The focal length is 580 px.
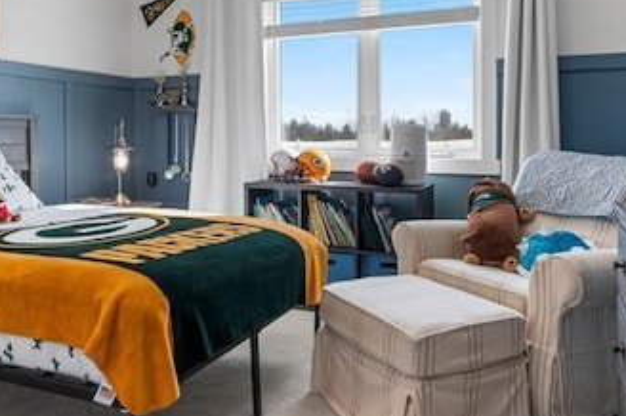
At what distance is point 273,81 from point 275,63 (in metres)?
0.12

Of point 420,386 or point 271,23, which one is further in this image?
point 271,23

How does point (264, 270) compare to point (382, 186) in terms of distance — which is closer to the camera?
point (264, 270)

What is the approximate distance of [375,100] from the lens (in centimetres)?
380

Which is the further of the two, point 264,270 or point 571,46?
point 571,46

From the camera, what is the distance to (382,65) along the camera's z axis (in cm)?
375

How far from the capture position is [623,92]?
10.6 feet

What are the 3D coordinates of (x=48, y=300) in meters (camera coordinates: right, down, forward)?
(-0.74, 0.25, 1.65)

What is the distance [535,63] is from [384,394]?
2.09 m

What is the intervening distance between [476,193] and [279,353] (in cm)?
121

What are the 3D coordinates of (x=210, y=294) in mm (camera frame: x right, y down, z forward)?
(-309, 254, 1803)

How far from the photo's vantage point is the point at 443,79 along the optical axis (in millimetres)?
3624

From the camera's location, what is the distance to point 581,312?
2.12 m

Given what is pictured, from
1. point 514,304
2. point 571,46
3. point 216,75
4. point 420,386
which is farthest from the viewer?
point 216,75

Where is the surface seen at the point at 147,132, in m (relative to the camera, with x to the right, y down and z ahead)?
(-1.28, -0.59, 4.46)

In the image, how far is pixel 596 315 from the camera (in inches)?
85.1

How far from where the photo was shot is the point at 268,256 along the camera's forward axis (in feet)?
7.07

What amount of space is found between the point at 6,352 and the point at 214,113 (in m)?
2.46

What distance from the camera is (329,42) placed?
3882 millimetres

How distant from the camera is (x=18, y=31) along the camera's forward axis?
3.43 meters

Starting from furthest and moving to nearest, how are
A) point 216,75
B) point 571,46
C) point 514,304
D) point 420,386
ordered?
point 216,75, point 571,46, point 514,304, point 420,386

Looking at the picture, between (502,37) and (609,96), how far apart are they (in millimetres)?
671

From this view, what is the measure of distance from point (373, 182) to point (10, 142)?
7.05 feet
